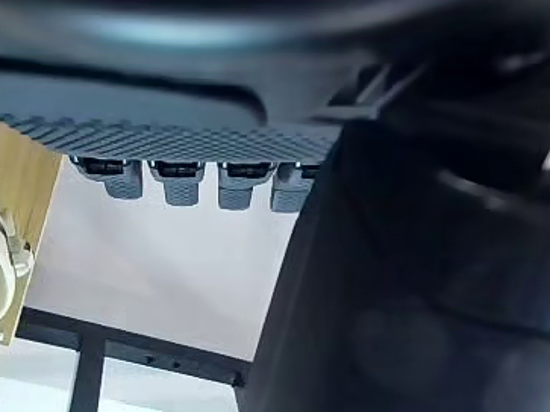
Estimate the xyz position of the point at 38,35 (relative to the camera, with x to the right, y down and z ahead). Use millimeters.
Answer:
(-25, -18, 47)

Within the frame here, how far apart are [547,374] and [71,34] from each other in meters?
0.058

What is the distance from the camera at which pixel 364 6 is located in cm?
4.6

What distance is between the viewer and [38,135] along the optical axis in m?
0.078

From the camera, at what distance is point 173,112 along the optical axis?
0.063 meters

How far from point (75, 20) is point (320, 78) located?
26 millimetres

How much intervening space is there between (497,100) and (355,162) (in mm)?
15

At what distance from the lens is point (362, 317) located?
0.165 ft

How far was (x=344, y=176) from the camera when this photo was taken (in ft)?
0.180

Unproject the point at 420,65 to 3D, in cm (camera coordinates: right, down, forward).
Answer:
(1.5, -1.4, 5.2)

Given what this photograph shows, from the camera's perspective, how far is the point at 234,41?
0.047 m

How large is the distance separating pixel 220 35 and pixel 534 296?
0.129 ft

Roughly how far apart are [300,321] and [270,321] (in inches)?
0.40

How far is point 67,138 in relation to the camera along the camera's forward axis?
0.079 m

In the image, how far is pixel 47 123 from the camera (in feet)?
0.230

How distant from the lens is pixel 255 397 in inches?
2.41

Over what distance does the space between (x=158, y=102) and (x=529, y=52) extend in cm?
4.2

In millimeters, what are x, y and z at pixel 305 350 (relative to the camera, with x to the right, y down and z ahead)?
(4, 18, 54)
